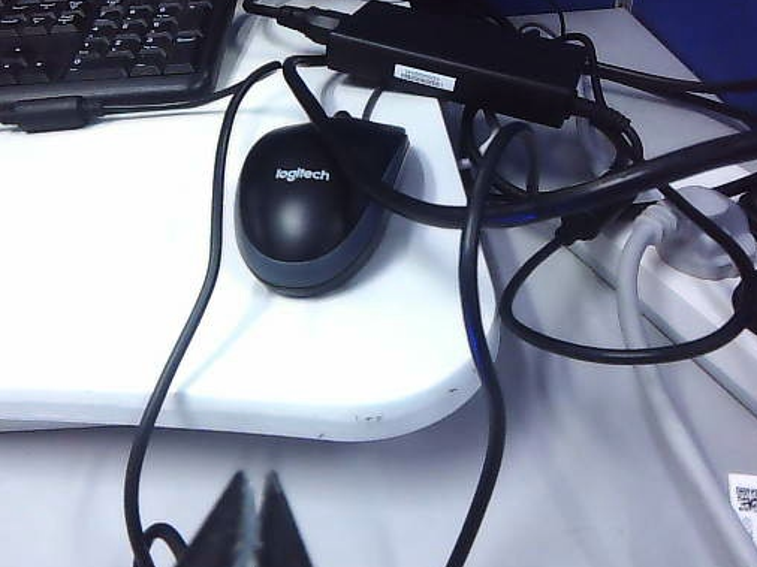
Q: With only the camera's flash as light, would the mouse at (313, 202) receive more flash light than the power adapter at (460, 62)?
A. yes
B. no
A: A.
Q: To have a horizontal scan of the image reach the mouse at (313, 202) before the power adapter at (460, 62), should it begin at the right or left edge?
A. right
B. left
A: B.
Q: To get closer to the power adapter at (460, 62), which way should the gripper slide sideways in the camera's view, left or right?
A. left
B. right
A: B.
